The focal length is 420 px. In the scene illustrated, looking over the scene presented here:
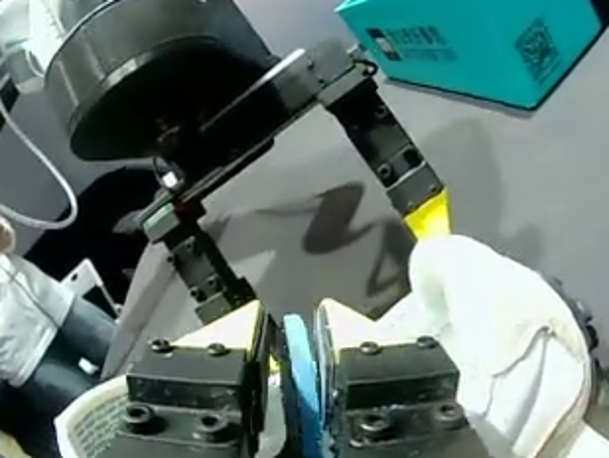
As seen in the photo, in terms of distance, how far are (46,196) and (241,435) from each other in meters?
2.861

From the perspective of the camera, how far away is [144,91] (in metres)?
0.118

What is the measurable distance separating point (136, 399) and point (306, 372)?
5.1cm

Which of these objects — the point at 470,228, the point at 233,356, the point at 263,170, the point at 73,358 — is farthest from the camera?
the point at 73,358

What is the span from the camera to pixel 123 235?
2.540 meters

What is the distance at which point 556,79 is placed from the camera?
0.303 meters

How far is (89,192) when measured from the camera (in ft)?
7.992

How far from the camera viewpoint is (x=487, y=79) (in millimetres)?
343

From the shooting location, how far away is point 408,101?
0.519 meters

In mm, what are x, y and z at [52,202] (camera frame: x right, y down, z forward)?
(-1649, -112, 2393)

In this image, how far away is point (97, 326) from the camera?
3.843ft

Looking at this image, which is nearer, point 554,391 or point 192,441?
point 192,441

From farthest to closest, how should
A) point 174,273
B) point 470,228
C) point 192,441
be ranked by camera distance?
point 174,273
point 470,228
point 192,441

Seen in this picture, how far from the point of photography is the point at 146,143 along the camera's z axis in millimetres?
153

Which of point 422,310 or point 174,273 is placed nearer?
point 422,310

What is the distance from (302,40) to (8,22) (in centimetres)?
215.9

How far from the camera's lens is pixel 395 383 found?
80mm

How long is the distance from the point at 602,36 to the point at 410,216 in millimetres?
321

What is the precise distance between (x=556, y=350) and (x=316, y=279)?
283 millimetres

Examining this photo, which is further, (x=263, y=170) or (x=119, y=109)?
(x=263, y=170)

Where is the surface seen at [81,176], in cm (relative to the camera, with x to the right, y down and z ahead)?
(-142.7, -28.9, 240.5)

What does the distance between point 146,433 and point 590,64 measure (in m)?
0.397

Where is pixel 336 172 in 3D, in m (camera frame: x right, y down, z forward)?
(0.039, -0.070, 0.518)
